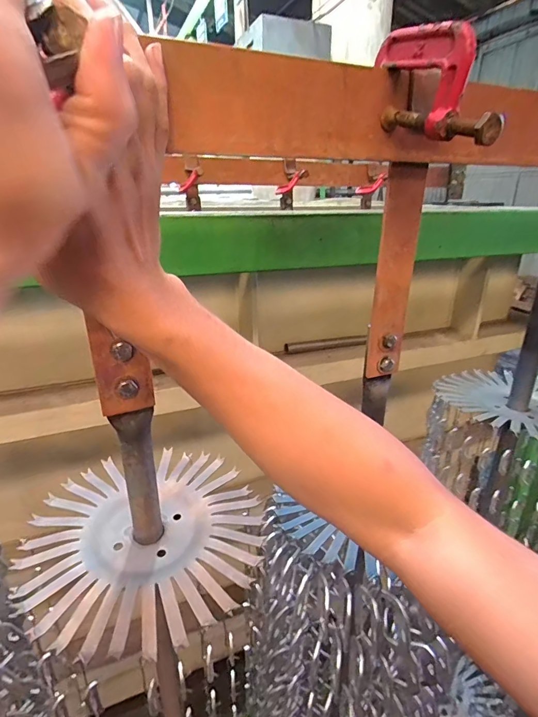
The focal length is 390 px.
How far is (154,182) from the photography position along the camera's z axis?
0.743ft

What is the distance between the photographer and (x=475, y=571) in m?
0.22

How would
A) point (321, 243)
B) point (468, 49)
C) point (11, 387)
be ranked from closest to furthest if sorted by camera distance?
point (468, 49), point (321, 243), point (11, 387)

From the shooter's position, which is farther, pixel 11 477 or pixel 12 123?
pixel 11 477

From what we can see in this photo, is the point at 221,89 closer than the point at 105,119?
No

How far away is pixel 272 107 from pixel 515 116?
23.1cm

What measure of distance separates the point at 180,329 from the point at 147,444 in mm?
136

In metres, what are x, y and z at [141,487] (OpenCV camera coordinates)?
(-0.106, 0.107, 0.324)

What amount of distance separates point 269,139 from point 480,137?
0.13m

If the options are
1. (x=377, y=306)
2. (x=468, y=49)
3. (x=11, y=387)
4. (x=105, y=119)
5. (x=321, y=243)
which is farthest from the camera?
(x=11, y=387)

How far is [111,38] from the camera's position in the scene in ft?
0.43

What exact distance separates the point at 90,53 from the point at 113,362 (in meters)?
0.19

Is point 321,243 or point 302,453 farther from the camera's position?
point 321,243

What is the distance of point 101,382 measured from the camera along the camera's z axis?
284 mm

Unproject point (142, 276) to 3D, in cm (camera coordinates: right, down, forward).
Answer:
(-7.1, -4.6, 21.9)

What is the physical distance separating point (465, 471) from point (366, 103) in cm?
43.5

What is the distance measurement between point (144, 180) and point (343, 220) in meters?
0.42

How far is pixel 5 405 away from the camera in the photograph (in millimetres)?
621

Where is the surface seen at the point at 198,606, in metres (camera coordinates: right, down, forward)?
(-0.054, 0.190, 0.298)

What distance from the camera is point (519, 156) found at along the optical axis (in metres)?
0.36

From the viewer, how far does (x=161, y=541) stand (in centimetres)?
35.1

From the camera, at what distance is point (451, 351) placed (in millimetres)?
934

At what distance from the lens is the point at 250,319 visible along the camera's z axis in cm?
70.9
